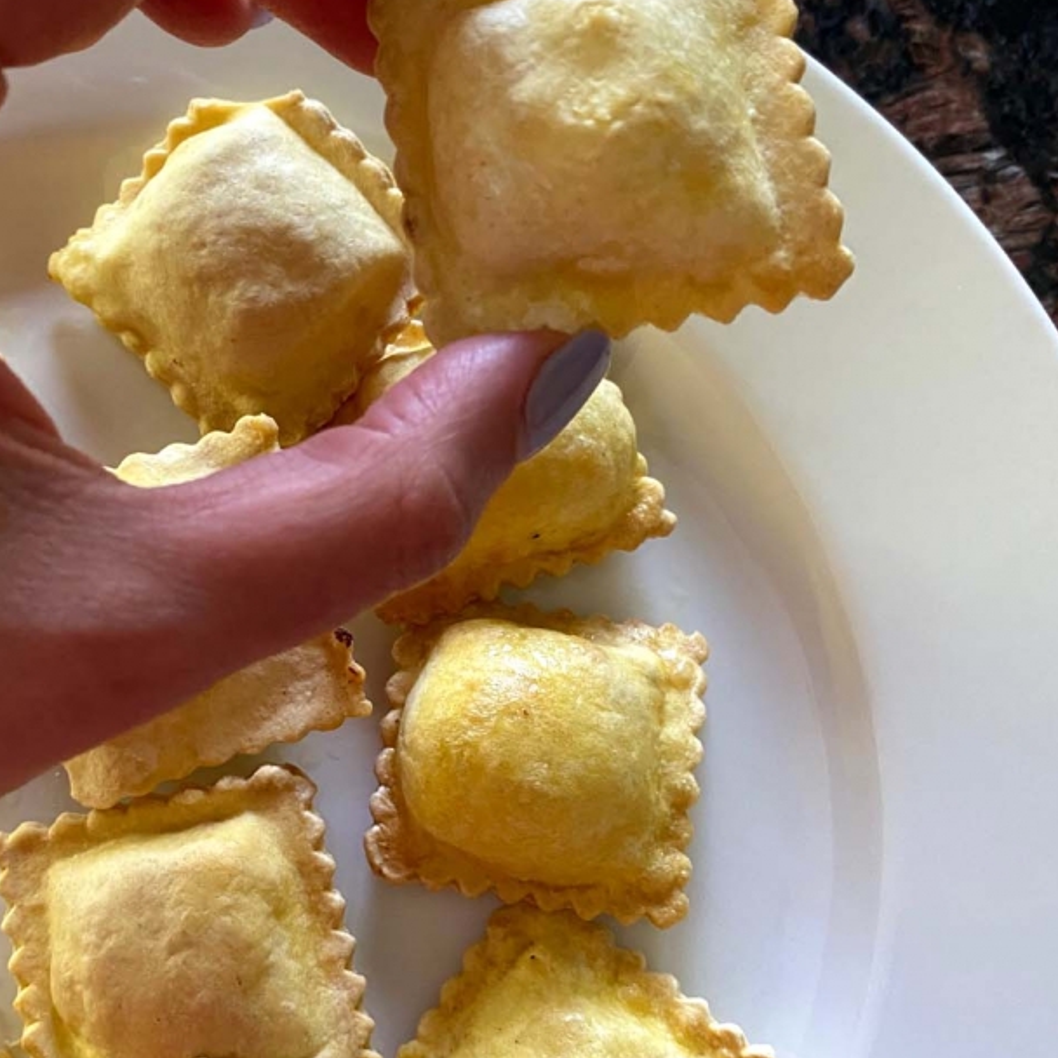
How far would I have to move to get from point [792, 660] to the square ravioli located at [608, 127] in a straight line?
about 8.9 centimetres
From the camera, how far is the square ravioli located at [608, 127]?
about 18.4 centimetres
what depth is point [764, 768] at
about 24.6 centimetres
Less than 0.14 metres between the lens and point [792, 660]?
no
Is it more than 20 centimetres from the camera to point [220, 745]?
yes
